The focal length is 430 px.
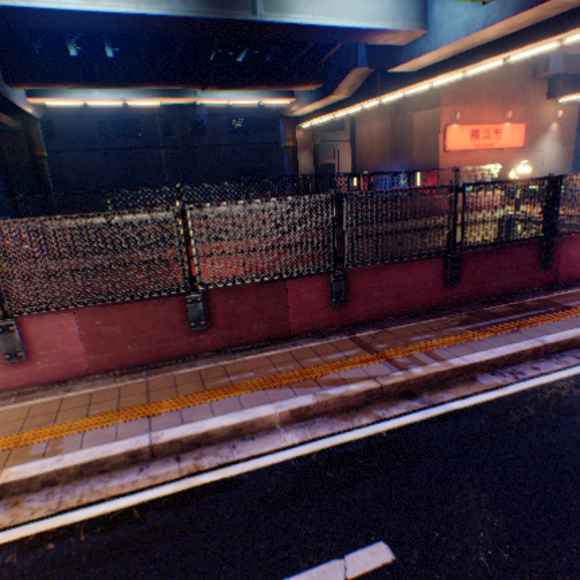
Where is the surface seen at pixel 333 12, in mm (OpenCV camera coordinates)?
(1707, -10500, 16985)

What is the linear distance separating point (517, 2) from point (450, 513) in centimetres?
1635

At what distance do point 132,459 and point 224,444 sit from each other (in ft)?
3.08

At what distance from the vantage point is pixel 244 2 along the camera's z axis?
15979 millimetres

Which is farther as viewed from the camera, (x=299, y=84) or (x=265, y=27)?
(x=299, y=84)

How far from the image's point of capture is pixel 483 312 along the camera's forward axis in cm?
760

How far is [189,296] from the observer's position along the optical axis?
6.37m

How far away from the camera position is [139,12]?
15089 mm

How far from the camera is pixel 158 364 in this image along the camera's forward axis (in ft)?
21.1

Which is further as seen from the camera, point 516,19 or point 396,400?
point 516,19

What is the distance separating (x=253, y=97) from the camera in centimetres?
3269

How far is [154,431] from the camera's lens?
4767 millimetres

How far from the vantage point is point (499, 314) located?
7.46m

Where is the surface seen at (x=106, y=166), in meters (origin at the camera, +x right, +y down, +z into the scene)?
(-18.02, -12.11, 44.86)

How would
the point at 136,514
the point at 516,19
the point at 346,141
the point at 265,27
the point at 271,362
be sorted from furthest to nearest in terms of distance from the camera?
the point at 346,141 → the point at 265,27 → the point at 516,19 → the point at 271,362 → the point at 136,514

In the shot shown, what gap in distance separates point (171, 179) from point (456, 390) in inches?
1823

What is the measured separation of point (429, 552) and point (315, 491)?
1135 mm

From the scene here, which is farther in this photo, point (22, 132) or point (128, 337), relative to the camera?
point (22, 132)

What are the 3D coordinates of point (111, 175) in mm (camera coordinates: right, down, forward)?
(-17763, -11269, 45140)

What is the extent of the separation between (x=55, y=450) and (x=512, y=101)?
33.7 metres

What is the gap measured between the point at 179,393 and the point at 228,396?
68 cm

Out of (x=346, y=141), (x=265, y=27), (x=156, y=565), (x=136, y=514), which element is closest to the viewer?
(x=156, y=565)

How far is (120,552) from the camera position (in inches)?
136
